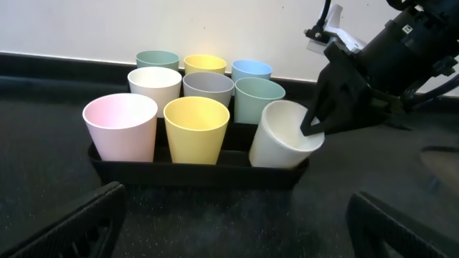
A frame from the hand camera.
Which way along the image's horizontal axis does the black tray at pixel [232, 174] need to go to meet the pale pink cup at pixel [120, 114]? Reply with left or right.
Left

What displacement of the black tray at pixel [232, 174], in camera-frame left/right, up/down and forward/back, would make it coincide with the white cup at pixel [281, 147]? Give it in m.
0.055 metres to the right, 0.035 metres up and 0.024 metres back

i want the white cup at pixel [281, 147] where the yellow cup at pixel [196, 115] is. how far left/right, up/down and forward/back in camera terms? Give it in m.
0.102 metres to the left, 0.041 metres up and 0.054 metres forward

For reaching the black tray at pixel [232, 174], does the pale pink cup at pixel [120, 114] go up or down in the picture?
Down

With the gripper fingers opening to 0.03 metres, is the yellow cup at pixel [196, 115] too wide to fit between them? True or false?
True

